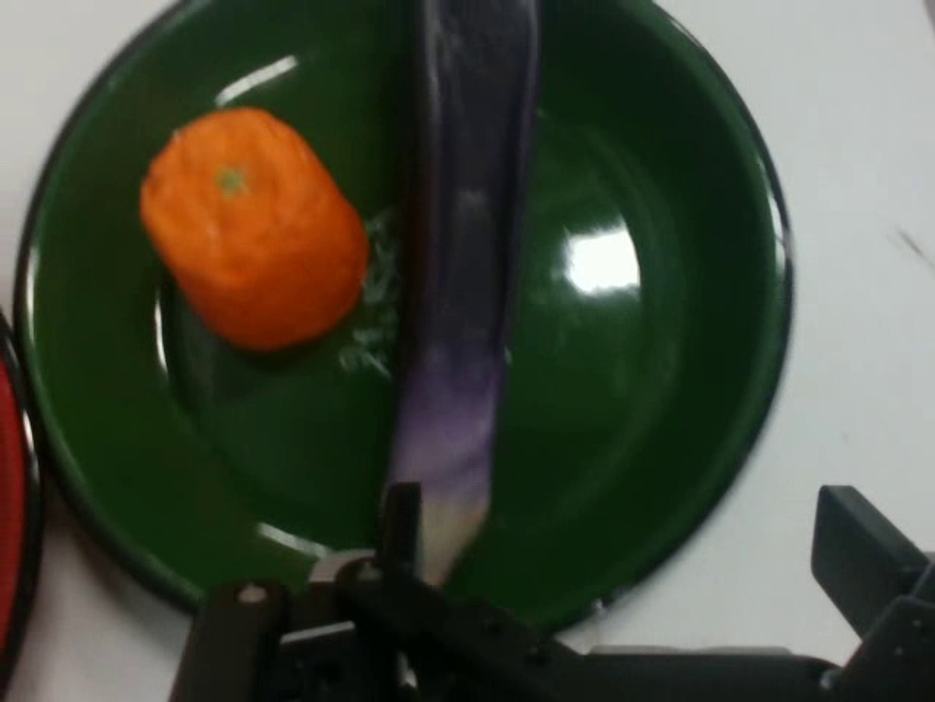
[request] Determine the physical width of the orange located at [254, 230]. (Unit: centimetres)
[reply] 5.1 cm.
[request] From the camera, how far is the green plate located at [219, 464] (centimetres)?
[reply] 26.2 cm.
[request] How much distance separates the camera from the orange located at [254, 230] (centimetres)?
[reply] 23.5 cm.
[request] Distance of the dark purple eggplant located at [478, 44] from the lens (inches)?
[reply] 9.5 in.
